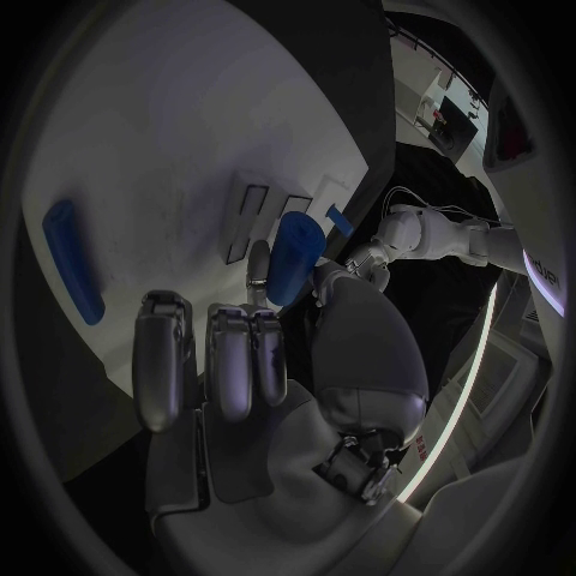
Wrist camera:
Input: How far are the surface at column 385, row 252 and the surface at column 371, row 275 from each other?
a) 56 mm
b) 31 mm
Output: a
Input: Tell me if the surface at column 204, row 203 is nearer to the camera than 59 mm.
a) No
b) Yes
Output: a
Input: Give the depth of the surface at column 153, row 252 relative to the camera.
a) 148 mm
b) 75 mm
Output: b
Input: Looking at this photo, what's the depth of the surface at column 371, row 275?
a) 336 mm
b) 719 mm
Output: a
Input: Give me the range from the camera to the surface at column 157, row 142.
a) 43 mm
b) 26 mm
Output: a
